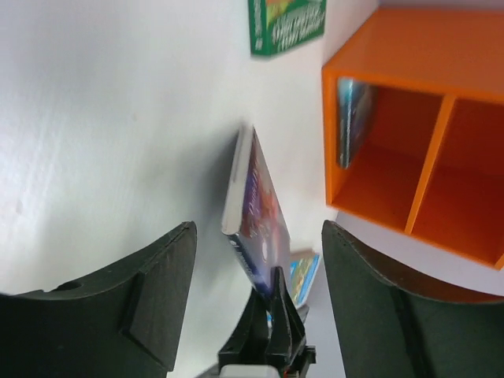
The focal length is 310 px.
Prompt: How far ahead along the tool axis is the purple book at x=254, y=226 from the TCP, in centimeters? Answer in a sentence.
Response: To be level with the purple book at x=254, y=226, the gripper must still advance 8.2 cm.

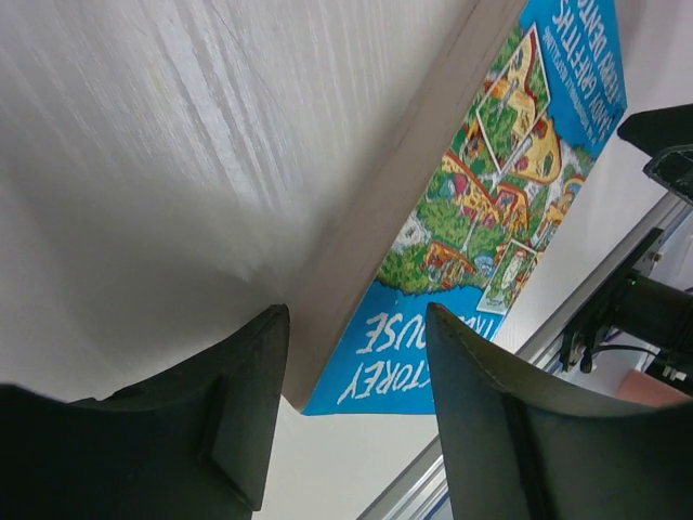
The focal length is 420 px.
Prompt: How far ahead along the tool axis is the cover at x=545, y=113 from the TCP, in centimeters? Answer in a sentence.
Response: To be level with the cover at x=545, y=113, the gripper must still advance 7.9 cm.

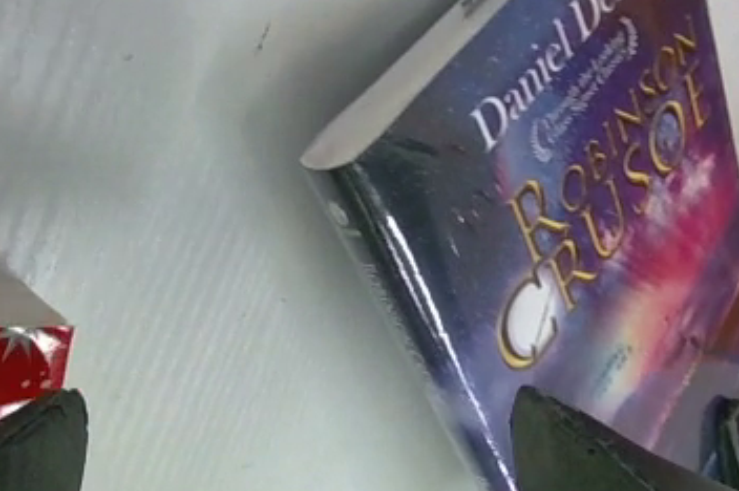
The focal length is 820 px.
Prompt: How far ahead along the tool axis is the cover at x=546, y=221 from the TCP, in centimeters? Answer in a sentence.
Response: To be level with the cover at x=546, y=221, the gripper must still advance 6.8 cm.

